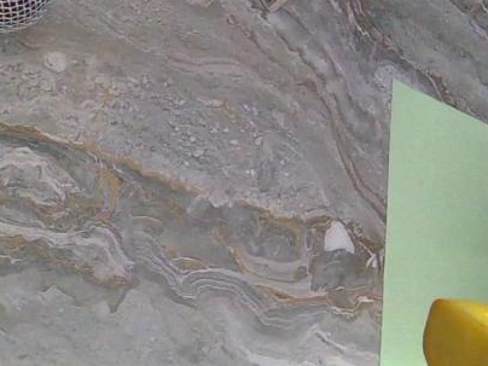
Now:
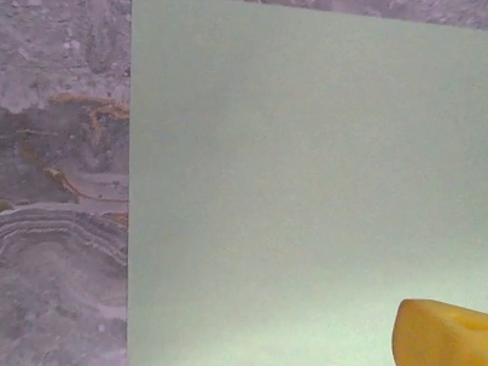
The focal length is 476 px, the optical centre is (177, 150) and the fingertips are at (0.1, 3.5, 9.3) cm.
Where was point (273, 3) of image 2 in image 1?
[360, 169]
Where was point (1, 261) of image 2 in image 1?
[194, 304]
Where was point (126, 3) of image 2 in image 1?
[281, 153]
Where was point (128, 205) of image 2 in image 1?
[271, 282]
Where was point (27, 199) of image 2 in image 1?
[214, 264]
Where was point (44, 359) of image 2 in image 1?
out of view
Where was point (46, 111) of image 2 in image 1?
[232, 209]
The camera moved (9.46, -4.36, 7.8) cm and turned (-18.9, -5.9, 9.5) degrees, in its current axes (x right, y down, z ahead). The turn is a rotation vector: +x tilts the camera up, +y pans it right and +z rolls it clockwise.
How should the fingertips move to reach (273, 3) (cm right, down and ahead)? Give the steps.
Same point in image 1: (360, 169)
Lens distortion: small
Without the rotation = (360, 169) rotated by (18.9, 5.9, -9.5) degrees = (418, -34)
Shift in x = 418 - 273 = 145 px
Pixels from centre = 418 - 177 = 241 px
Depth = (focal length * move right - pixels from centre * move ahead) / shift = (476 * 9.46 - 241 * 7.8) / 145 = (4502.96 - 1879.8) / 145 = 2623.16 / 145 = 18.1 cm
Right of the camera = (x - centre x) * depth / focal length = (273 - 177) * 18.1 / 476 = 3.7 cm
Down from the camera = (y - centre y) * depth / focal length = (3 - 150) * 18.1 / 476 = -5.6 cm
Offset = (right, down, depth) - fingertips = (3.7, -5.6, 18.1) - (0.1, 3.5, 9.3) = (3.6, -9.1, 8.8) cm
If I closed now, would that point be between the fingertips? no
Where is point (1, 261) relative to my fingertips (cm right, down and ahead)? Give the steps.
Same point in image 1: (194, 304)
Lens distortion: small
Without the rotation = (194, 304) rotated by (18.9, 5.9, -9.5) degrees = (253, 135)
Shift in x = 253 - 1 = 252 px
Pixels from centre = 253 - 177 = 76 px
Depth = (focal length * move right - pixels from centre * move ahead) / shift = (476 * 9.46 - 76 * 7.8) / 252 = (4502.96 - 592.8) / 252 = 3910.16 / 252 = 15.5 cm
Right of the camera = (x - centre x) * depth / focal length = (1 - 177) * 15.5 / 476 = -5.7 cm
Down from the camera = (y - centre y) * depth / focal length = (261 - 150) * 15.5 / 476 = 3.6 cm
Offset = (right, down, depth) - fingertips = (-5.7, 3.6, 15.5) - (0.1, 3.5, 9.3) = (-5.8, 0.1, 6.2) cm
If I closed now, would that point be between the fingertips? no
